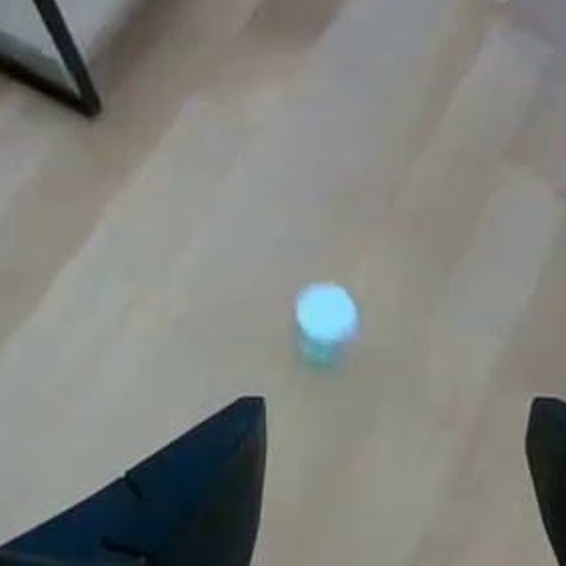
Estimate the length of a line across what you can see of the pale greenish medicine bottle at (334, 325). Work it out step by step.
Actual span: about 2.6 cm
Endpoints: (299, 325), (357, 325)
Span in the image = 357 - 299 = 58 px
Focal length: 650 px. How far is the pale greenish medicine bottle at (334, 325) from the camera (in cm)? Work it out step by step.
Depth = focal length * actual span / span in the image = 650 * 2.6 / 58 = 29.1 cm
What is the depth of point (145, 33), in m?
0.408
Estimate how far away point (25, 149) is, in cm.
37.5
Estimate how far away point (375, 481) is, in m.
0.335
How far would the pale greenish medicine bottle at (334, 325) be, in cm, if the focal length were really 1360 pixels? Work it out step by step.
Depth = focal length * actual span / span in the image = 1360 * 2.6 / 58 = 61.0 cm
